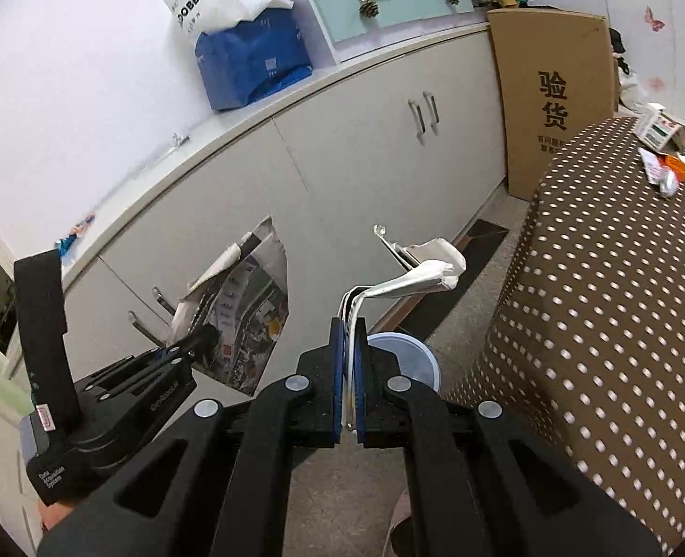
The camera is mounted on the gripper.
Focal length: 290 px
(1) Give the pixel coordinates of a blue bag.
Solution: <251, 66>
